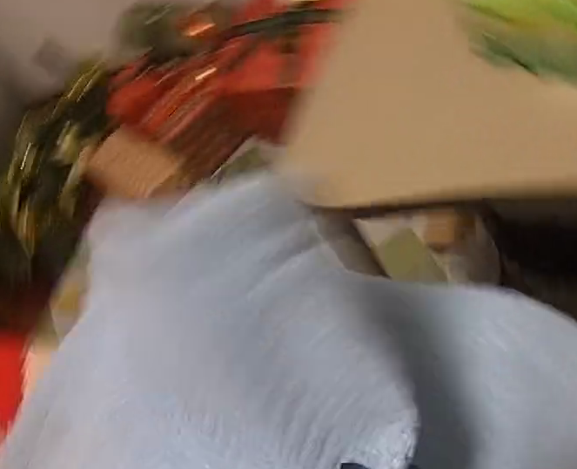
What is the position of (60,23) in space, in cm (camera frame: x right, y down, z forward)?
(-55.4, -51.3, 143.0)

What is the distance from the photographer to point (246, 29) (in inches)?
46.20

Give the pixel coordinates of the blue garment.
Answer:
(225,380)

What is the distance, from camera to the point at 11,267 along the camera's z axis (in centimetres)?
142.4

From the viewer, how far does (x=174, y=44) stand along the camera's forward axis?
49.00 inches

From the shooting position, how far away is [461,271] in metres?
0.842

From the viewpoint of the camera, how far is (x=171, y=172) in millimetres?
1248

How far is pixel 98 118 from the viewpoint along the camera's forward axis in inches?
57.68

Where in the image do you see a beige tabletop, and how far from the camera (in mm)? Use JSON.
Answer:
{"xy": [539, 136], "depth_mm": 381}

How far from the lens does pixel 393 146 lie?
0.434m

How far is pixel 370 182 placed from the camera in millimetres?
425
